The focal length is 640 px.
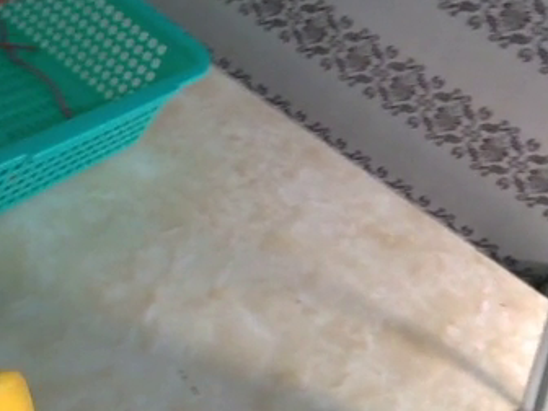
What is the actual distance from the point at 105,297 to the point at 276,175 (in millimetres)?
221

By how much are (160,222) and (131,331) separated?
0.353 ft

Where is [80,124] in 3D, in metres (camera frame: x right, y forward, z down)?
(-0.127, 0.433, -0.054)

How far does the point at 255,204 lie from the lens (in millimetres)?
594

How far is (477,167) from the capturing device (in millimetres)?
691

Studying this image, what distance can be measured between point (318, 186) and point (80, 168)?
22.9cm

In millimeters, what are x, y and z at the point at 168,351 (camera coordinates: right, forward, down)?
(-73, 462, 102)

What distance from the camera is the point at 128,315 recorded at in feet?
1.544

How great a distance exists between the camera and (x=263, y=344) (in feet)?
1.612

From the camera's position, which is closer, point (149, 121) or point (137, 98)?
point (137, 98)

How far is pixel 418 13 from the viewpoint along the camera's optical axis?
645mm

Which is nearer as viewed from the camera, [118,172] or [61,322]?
[61,322]

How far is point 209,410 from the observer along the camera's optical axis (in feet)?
1.450

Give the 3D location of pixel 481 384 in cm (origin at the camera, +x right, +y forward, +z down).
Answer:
(17.6, 53.5, 15.1)

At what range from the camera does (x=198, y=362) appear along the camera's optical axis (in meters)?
0.464

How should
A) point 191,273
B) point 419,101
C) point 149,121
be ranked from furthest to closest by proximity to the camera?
1. point 419,101
2. point 149,121
3. point 191,273

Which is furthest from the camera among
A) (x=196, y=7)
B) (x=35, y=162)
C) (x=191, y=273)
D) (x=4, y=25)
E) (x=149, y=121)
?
(x=196, y=7)

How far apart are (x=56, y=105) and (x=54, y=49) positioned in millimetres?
63

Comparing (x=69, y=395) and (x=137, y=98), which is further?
(x=137, y=98)

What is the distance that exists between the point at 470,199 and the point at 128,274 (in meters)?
0.402

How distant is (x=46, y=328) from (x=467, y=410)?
1.064 ft

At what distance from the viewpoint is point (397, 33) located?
667 millimetres

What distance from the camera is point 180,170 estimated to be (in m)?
0.592
